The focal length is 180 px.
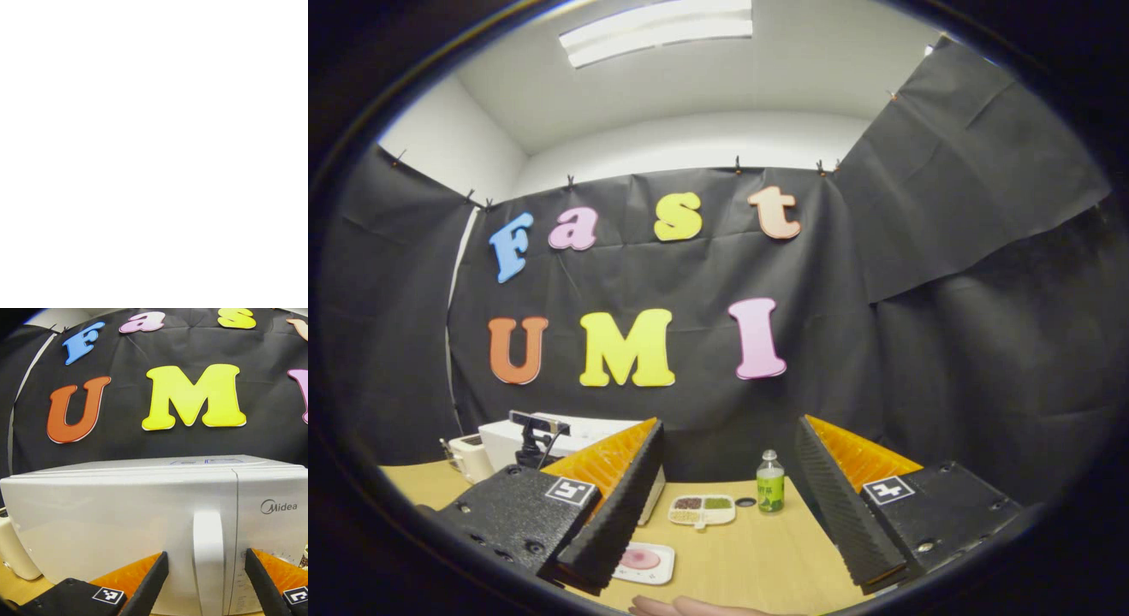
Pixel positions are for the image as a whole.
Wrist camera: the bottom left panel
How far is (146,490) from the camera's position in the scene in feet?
0.40

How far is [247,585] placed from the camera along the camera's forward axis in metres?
0.10

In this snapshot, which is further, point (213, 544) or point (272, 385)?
point (272, 385)

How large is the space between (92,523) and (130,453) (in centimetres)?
46.7

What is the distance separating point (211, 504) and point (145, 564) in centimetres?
6.8

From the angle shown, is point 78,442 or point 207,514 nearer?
point 207,514

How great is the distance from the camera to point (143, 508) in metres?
0.12

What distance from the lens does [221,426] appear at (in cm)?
51.4

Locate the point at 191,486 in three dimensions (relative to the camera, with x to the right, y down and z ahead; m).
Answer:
(0.025, 0.018, 0.113)

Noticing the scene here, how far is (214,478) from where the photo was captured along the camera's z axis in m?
0.11

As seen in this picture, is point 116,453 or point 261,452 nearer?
point 261,452

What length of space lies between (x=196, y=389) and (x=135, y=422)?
240 mm

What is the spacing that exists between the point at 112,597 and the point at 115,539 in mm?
73

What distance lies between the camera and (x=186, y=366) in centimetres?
55.3

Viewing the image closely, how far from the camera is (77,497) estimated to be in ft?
0.45

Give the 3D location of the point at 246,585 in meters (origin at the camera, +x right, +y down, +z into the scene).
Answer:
(0.074, 0.130, 0.106)

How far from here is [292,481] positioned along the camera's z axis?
9.4 cm
